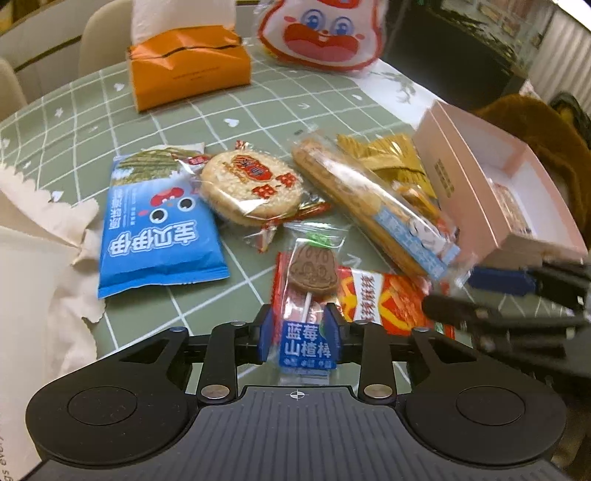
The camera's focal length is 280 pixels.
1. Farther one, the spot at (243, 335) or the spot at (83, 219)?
spot at (83, 219)
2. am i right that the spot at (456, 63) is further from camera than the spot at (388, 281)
Yep.
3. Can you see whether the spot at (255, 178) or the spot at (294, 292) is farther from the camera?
spot at (255, 178)
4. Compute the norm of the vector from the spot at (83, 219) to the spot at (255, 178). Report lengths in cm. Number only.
14.0
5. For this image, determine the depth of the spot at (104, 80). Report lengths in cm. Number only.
27.4
